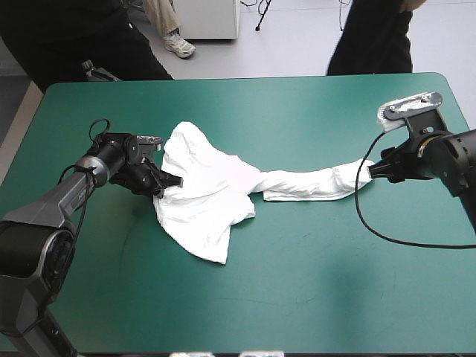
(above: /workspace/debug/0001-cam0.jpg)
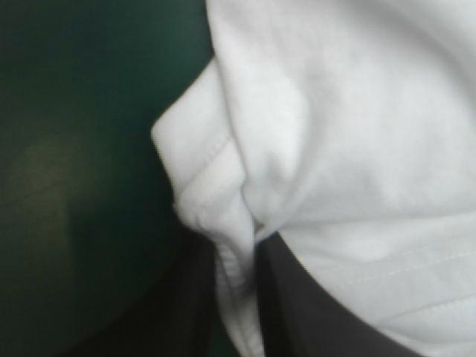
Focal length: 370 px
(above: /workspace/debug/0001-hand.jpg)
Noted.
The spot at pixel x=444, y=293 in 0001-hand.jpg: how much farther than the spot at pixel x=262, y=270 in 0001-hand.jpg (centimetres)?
around 3.6 cm
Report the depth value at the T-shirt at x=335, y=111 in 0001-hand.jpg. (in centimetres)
around 12.2 cm
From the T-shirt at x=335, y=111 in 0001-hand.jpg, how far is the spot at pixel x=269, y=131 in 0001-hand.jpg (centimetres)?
around 2.3 cm
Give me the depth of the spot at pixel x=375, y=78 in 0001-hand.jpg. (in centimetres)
around 12.3 cm
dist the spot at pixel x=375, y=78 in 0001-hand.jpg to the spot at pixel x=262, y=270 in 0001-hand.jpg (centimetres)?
around 7.3 cm
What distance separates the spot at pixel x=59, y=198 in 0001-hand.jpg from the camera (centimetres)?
around 11.1 cm
